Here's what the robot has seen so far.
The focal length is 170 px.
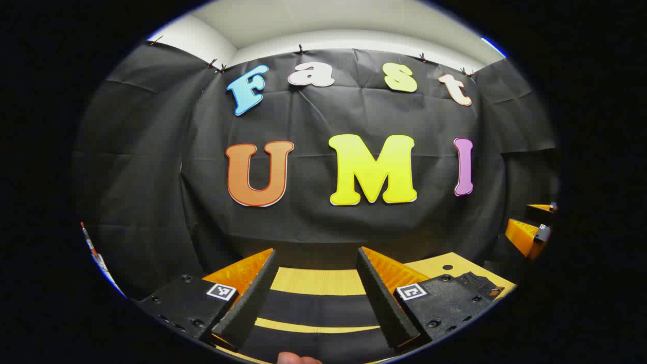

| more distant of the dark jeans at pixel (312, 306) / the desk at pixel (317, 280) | the desk |
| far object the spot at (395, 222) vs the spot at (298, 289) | the spot at (395, 222) |
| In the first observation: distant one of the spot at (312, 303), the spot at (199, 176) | the spot at (199, 176) |
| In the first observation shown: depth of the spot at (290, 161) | 590 mm |
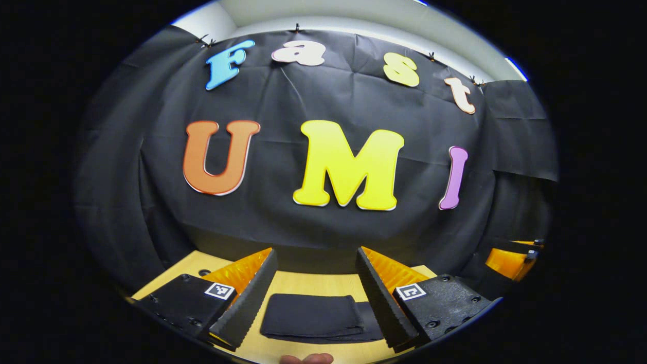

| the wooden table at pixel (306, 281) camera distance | 553 mm |
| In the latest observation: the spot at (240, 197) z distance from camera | 502 mm |
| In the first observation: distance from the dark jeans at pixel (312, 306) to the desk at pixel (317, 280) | 169 mm |
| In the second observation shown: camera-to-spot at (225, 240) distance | 497 mm |
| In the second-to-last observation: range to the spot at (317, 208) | 558 mm |
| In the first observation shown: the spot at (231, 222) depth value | 567 mm |
